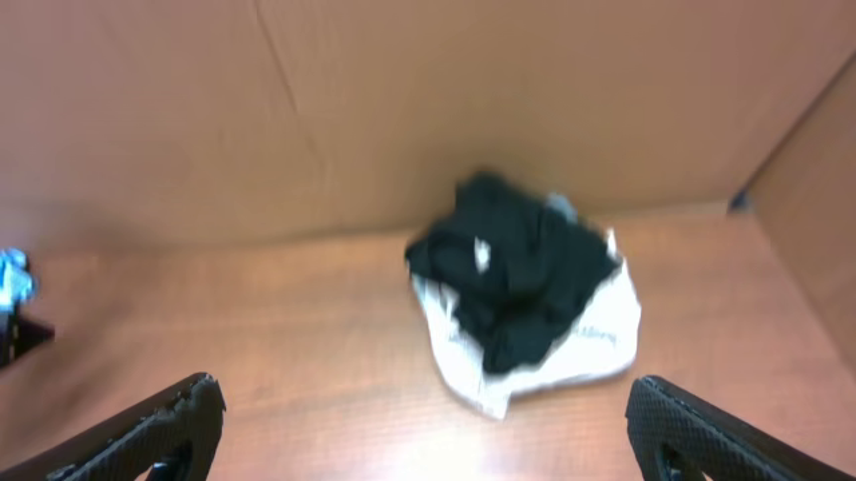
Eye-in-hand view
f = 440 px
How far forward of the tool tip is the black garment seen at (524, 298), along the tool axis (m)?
0.355 m.
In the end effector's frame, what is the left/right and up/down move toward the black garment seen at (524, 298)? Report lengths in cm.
11.3 cm to the right; 19.9 cm down.
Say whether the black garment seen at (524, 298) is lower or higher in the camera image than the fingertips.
Higher.
